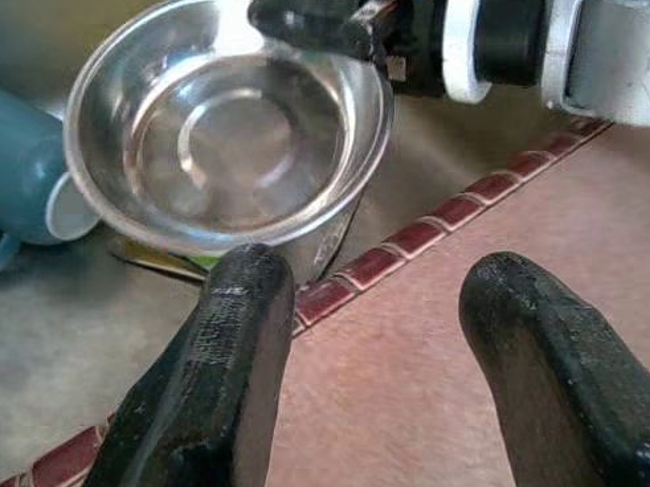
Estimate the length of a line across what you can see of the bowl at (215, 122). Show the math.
Real span ≈ 14.2 cm
Endpoints: (89, 61), (360, 193)
Span in the image = √((360 - 89)² + (193 - 61)²) = 301 px
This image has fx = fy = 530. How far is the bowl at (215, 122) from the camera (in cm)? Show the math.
Depth = focal length · real span / span in the image = 530 · 14.2 / 301 = 25.0 cm
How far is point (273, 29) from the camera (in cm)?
25.5
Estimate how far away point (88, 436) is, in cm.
13.2
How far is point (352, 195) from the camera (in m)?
0.24
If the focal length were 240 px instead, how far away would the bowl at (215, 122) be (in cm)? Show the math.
Depth = focal length · real span / span in the image = 240 · 14.2 / 301 = 11.3 cm
